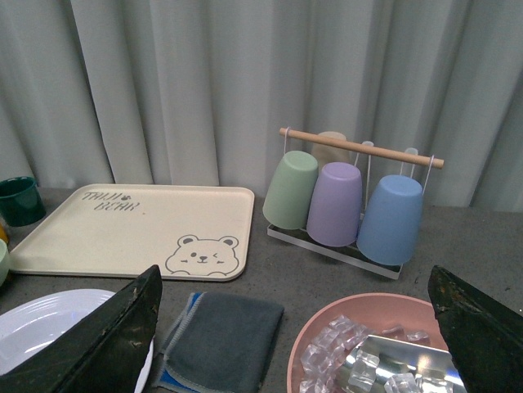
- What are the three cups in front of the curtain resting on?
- A rack with a wooden bar
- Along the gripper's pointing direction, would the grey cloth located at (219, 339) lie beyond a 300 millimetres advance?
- Nope.
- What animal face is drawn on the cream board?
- A bear
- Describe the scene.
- A dark grey surface in front of a pale curtain holds a cream board, a rack of pastel cups, a folded dark cloth, a white plate and a pink bowl. The pink bowl contains a shiny metallic item and some clear, crinkly pieces. Two dark gripper fingers reach in from the lower left and right edges.
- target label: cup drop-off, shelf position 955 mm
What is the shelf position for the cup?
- 955 mm
